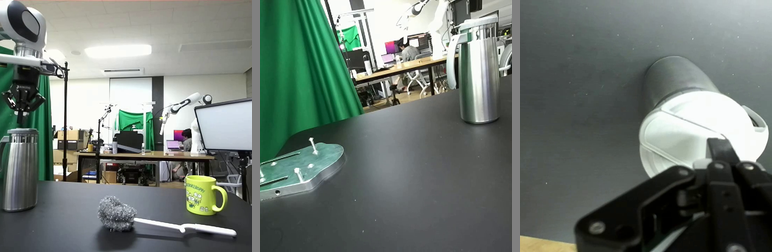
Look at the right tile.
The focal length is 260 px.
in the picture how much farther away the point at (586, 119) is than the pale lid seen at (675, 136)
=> 10.0 inches
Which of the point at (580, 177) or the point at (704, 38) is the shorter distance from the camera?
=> the point at (704, 38)
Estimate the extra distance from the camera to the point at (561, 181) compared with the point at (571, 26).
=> 3.6 inches
